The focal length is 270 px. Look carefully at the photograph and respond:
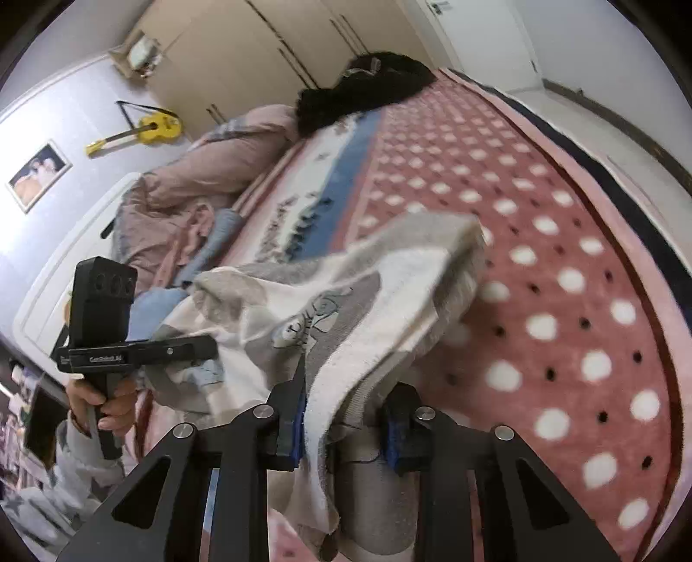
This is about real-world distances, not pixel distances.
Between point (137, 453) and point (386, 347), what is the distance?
0.479 metres

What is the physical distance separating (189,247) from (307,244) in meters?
0.462

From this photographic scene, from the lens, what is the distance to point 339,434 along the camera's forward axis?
78 millimetres

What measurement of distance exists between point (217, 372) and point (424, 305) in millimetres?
155

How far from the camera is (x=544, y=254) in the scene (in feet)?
0.484

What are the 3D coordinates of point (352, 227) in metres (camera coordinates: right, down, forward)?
(0.015, -0.080, 0.313)

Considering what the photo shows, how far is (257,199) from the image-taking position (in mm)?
690

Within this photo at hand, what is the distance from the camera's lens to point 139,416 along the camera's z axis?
346 mm

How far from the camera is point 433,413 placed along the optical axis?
0.073m

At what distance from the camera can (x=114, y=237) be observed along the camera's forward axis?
705 millimetres

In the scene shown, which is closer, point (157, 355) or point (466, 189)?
point (157, 355)

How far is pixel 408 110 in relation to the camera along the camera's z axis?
0.545 meters

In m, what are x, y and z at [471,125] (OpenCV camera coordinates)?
(0.214, -0.275, 0.330)

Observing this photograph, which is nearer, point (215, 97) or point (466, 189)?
point (466, 189)

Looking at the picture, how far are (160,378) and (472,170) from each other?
37.1 cm

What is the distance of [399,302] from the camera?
0.094 metres

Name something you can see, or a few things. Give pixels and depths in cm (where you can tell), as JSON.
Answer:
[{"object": "soft cream-and-grey patterned knit pants", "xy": [346, 294]}, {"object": "pink polka-dot fleece blanket", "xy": [562, 268], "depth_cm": 13.3}]
